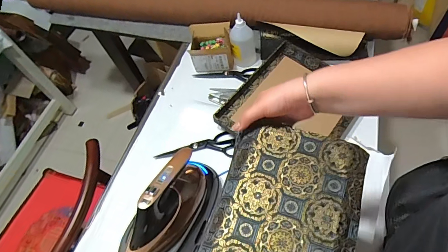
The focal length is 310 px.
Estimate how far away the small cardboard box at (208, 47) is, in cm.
103.8
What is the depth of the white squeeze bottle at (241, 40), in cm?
102.1
